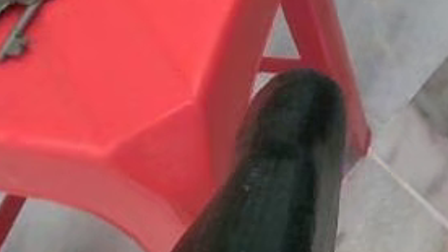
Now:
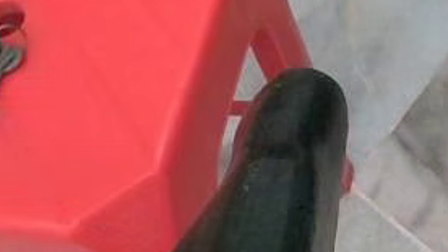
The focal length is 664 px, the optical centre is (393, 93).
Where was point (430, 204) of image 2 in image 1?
[446, 172]
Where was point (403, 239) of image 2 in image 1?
[417, 206]
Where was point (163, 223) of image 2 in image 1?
[195, 155]
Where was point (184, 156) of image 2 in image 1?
[219, 92]
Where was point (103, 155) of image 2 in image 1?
[140, 83]
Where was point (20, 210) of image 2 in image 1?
[58, 131]
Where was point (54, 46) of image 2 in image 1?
out of view
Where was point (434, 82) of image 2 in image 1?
out of view
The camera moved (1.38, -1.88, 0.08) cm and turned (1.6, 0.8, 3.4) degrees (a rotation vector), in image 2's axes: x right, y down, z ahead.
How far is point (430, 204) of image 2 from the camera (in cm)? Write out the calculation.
Same point in image 1: (446, 172)
Lens distortion: small
Without the rotation = (446, 172) rotated by (-1.6, -0.8, -3.4) degrees = (442, 188)
Parallax in y = 188 - 204 = -16 px
Pixels from centre = 188 - 93 = 95 px
Depth = (focal length * move down - pixels from centre * move ahead) / parallax = (664 * (-1.88) - 95 * 0.08) / (-16) = (-1248.32 - 7.6) / (-16) = -1255.92 / (-16) = 78.5 cm
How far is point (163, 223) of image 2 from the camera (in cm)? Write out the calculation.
Same point in image 1: (195, 155)
Lens distortion: small
Without the rotation = (195, 155) rotated by (-1.6, -0.8, -3.4) degrees = (189, 186)
Parallax in y = 186 - 223 = -37 px
Pixels from centre = 186 - 93 = 93 px
Depth = (focal length * move down - pixels from centre * move ahead) / parallax = (664 * (-1.88) - 93 * 0.08) / (-37) = (-1248.32 - 7.44) / (-37) = -1255.76 / (-37) = 33.9 cm
